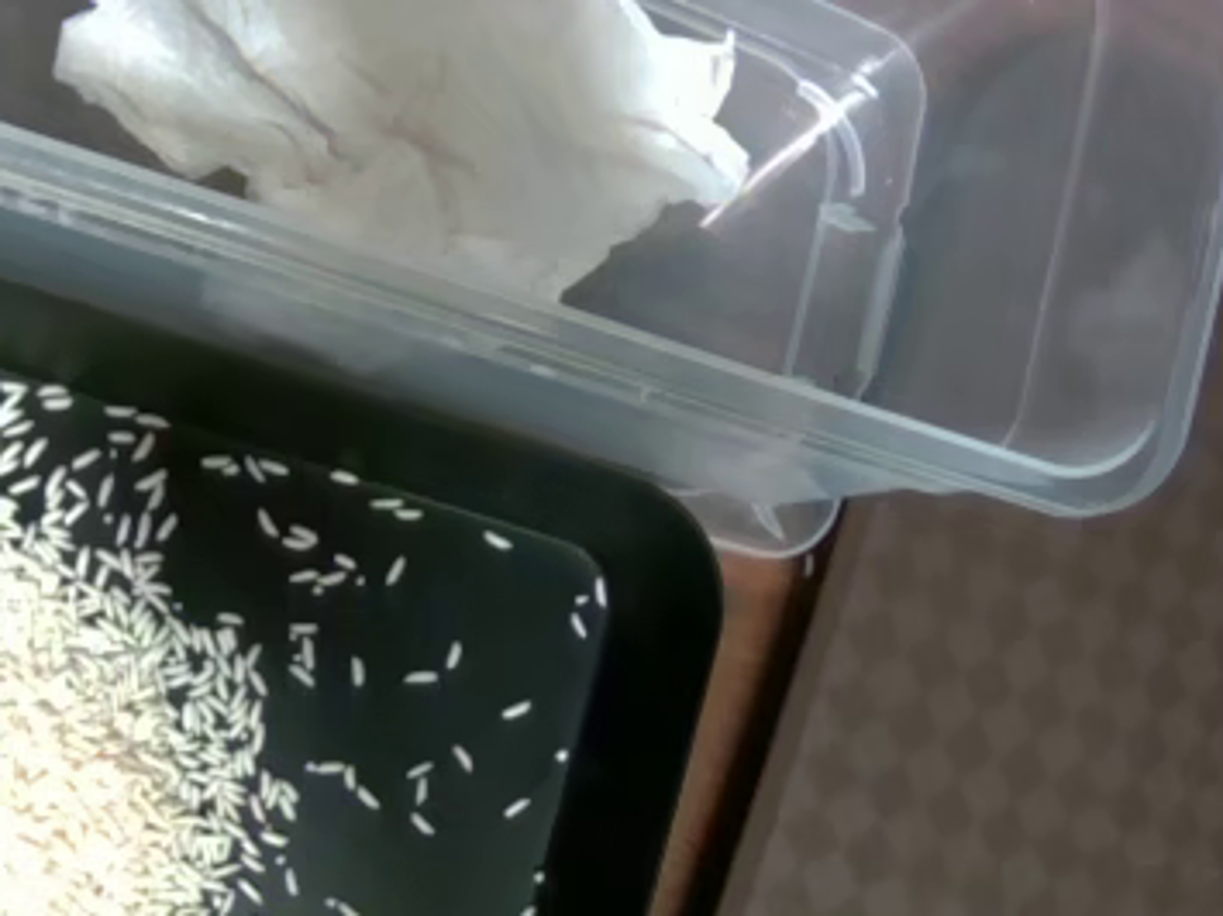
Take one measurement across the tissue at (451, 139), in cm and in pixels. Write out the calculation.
True size ≈ 12.8 cm
Endpoints: (142, 139), (732, 139)
Size in pixels = 732 - 142 = 590 px
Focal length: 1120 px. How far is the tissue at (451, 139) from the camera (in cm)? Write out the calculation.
Distance = focal length × true size / size in pixels = 1120 × 12.8 / 590 = 24.3 cm
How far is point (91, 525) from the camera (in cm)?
24.3
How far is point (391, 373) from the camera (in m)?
0.218
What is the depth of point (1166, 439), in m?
0.182
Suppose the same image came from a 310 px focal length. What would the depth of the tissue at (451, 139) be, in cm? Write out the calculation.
Distance = focal length × true size / size in pixels = 310 × 12.8 / 590 = 6.7 cm
